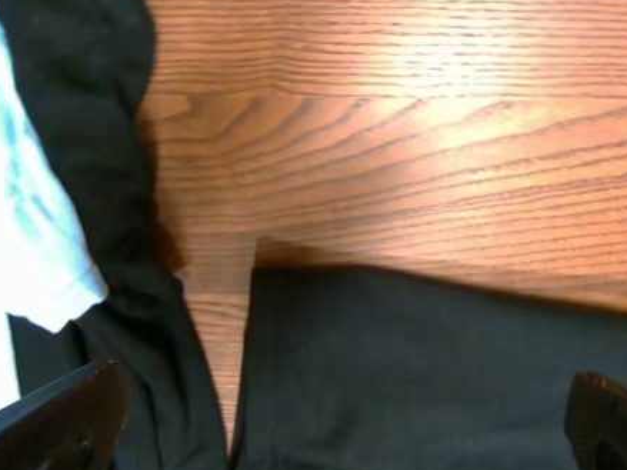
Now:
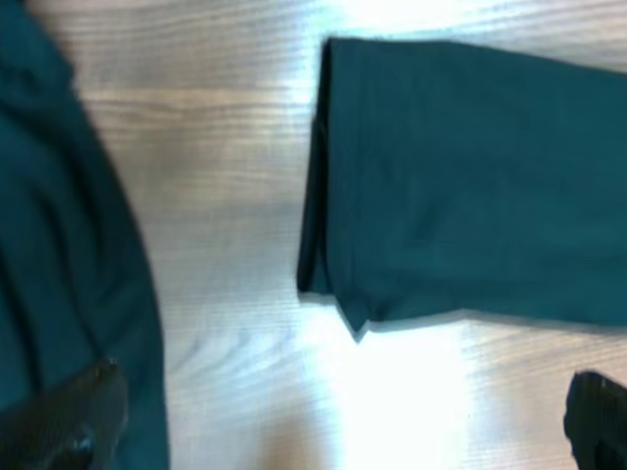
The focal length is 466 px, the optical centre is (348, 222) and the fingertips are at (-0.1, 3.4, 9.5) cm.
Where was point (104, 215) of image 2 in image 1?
[193, 393]
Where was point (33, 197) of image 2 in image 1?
[137, 382]
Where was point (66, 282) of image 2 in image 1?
[155, 445]
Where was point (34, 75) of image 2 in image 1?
[153, 296]
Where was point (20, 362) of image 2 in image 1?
out of view
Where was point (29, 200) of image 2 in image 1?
[134, 384]
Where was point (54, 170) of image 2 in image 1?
[157, 365]
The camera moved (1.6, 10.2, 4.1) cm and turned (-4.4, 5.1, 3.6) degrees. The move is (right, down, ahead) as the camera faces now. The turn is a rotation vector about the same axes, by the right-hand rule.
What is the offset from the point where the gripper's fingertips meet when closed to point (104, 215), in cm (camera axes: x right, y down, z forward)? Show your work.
In image 1: (193, 393)
Lens distortion: small
Without the rotation = (193, 393) rotated by (4.4, -5.1, -3.6) degrees = (160, 369)
Shift in y = 369 − 215 = 154 px
Pixels from centre = 369 − 222 = 147 px
Depth = (focal length × move down − pixels from centre × move ahead) ÷ shift = (466 × 10.2 − 147 × 4.1) ÷ 154 = (4753.2 − 602.7) ÷ 154 = 4150.5 ÷ 154 = 27.0 cm
Right of the camera ≈ -14.3 cm
Down from the camera ≈ -0.5 cm
From the fingertips = (right, down, depth) − fingertips = (-14.3, -0.5, 27.0) − (-0.1, 3.4, 9.5) = (-14.2, -3.9, 17.5) cm
Between the fingers? no
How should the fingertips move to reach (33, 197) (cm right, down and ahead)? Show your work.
In image 1: (137, 382)
Lens distortion: small
Without the rotation = (137, 382) rotated by (4.4, -5.1, -3.6) degrees = (101, 363)
Shift in y = 363 − 197 = 166 px
Pixels from centre = 363 − 222 = 141 px
Depth = (focal length × move down − pixels from centre × move ahead) ÷ shift = (466 × 10.2 − 141 × 4.1) ÷ 166 = (4753.2 − 578.1) ÷ 166 = 4175.1 ÷ 166 = 25.2 cm
Right of the camera ≈ -17.3 cm
Down from the camera ≈ -1.4 cm
From the fingertips = (right, down, depth) − fingertips = (-17.3, -1.4, 25.2) − (-0.1, 3.4, 9.5) = (-17.2, -4.8, 15.7) cm
Between the fingers? no
